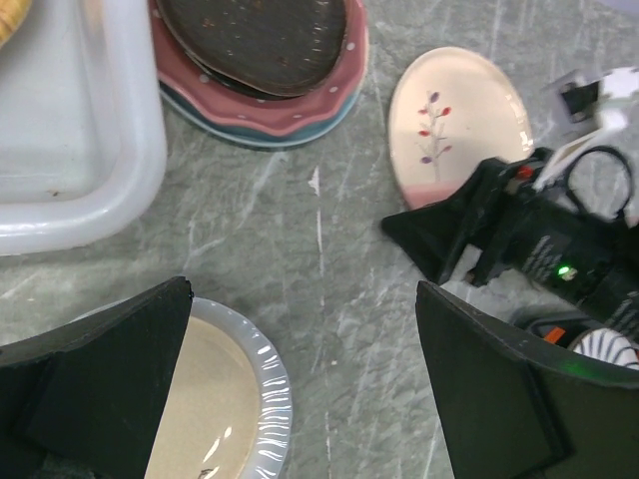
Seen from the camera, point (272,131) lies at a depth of 12 inches.
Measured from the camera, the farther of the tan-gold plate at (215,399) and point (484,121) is point (484,121).
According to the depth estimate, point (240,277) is 12 inches from the camera.
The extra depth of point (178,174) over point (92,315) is 8 inches.
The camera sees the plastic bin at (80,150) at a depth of 10 inches.
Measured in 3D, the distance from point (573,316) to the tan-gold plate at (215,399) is 17 inches.
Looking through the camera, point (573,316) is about 19 inches away.
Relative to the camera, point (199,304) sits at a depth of 10 inches.
